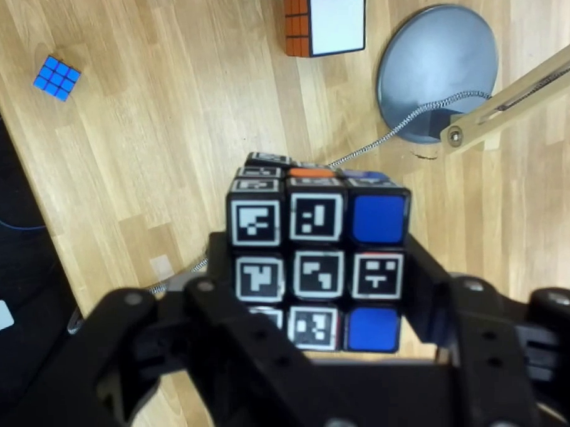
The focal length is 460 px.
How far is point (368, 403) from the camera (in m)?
0.085
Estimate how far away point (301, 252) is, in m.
0.147
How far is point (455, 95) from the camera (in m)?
0.514
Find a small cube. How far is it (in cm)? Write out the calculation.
Position in the image: (324, 12)
Edge pixels: (284, 27), (365, 17)
Size in pixels = √((365 − 284)² + (27 − 17)²) = 82 px
Actual size ≈ 7.5 cm
Distance from the camera = focal length × actual size / size in pixels = 460 × 7.5 / 82 = 42.1 cm
